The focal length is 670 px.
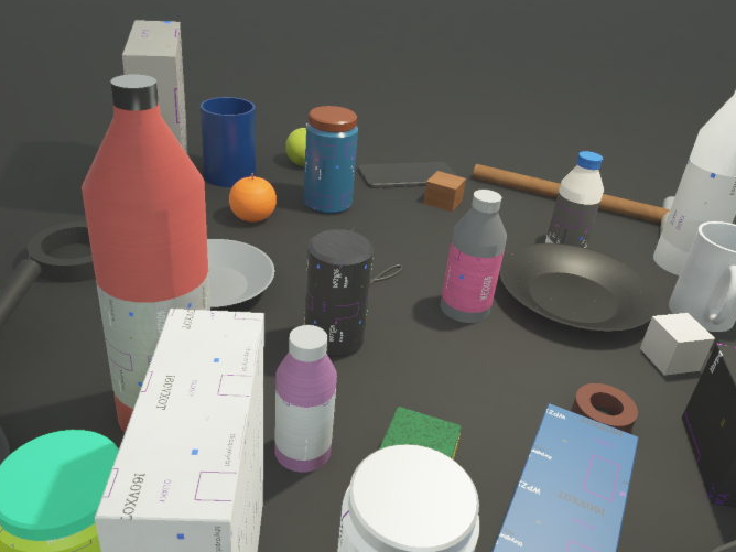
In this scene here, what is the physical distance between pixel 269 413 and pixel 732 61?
194.9cm

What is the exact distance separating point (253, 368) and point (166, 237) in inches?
5.59

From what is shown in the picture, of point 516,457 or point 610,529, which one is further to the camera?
point 516,457

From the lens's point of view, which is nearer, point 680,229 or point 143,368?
point 143,368

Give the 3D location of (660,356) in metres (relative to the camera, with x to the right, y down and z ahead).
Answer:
(0.319, 0.088, 0.736)

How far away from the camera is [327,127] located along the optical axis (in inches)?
35.38

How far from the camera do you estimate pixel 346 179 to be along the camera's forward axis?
0.948m

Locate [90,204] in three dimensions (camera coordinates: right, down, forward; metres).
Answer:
(-0.197, -0.051, 0.470)

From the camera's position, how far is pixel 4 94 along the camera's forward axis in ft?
4.153

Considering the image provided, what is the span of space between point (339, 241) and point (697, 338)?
0.394 meters

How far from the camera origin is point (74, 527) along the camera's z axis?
0.412 metres

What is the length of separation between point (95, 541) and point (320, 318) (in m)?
0.312

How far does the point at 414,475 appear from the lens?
0.419 metres

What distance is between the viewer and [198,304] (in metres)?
0.537

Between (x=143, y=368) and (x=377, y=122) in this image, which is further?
(x=377, y=122)

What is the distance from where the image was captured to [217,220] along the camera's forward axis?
3.050 feet

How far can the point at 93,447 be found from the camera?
1.495ft
